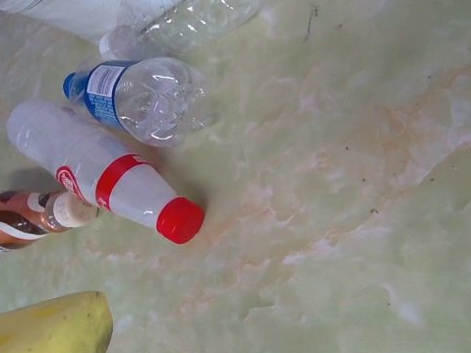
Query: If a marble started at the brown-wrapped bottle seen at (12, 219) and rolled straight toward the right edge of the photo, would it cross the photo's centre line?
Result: yes
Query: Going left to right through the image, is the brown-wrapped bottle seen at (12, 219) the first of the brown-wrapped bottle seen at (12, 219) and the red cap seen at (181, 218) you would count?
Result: yes
